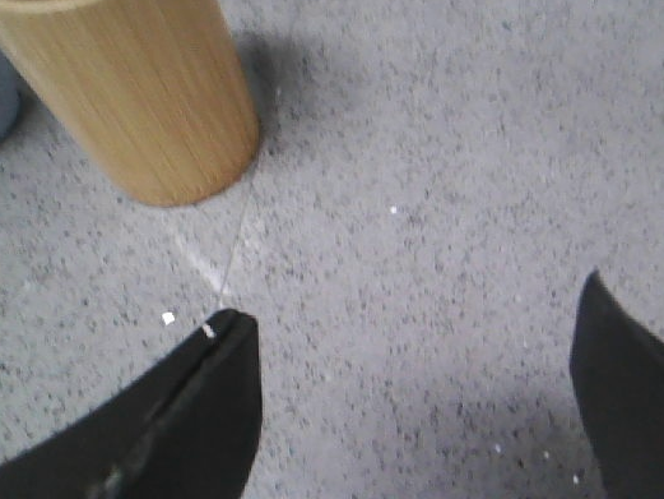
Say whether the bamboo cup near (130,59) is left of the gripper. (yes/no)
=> Yes
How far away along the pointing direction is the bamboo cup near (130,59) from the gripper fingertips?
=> Looks like 0.125 meters.
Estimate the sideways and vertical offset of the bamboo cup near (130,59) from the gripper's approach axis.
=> Go 0.099 meters to the left and 0.032 meters up.
